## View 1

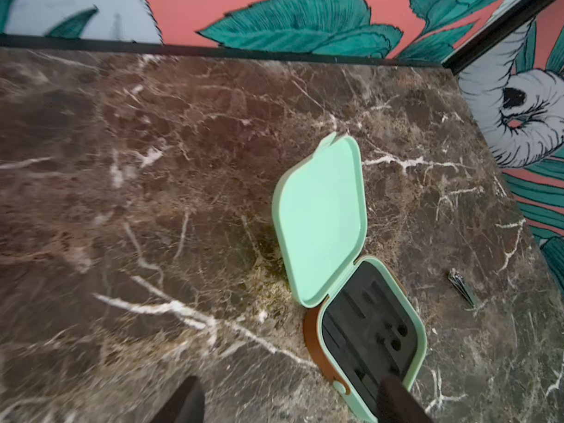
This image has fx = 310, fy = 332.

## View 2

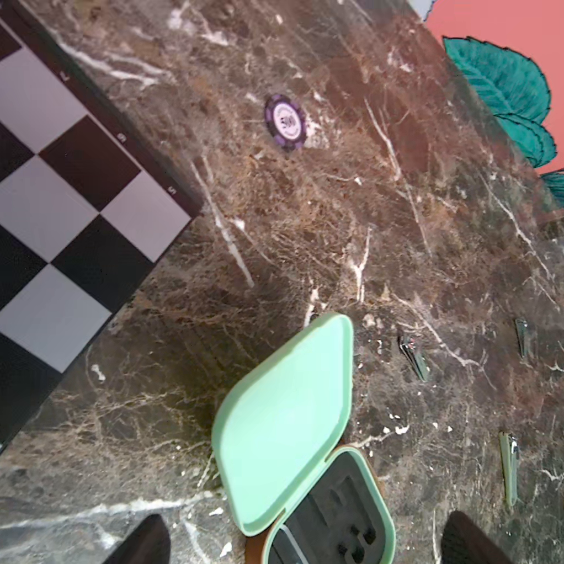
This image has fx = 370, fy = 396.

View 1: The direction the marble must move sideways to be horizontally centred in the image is right.
